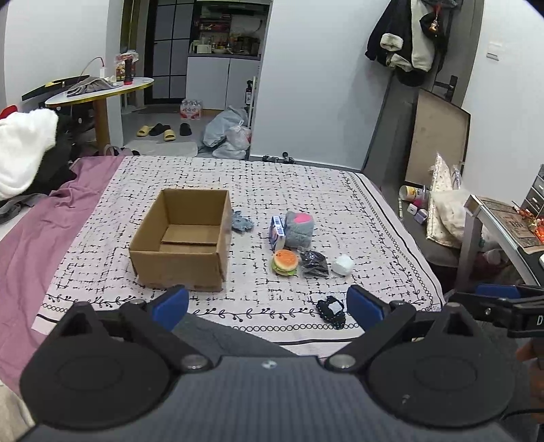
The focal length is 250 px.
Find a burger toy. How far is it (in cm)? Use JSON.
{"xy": [286, 262], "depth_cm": 48.1}
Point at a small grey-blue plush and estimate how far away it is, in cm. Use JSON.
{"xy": [242, 222], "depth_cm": 58.3}
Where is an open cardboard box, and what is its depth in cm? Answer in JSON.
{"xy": [180, 238], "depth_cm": 53.0}
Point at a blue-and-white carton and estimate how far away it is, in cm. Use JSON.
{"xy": [277, 232], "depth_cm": 52.4}
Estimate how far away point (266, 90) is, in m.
1.527
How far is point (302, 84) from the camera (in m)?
1.511
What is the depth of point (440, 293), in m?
0.488
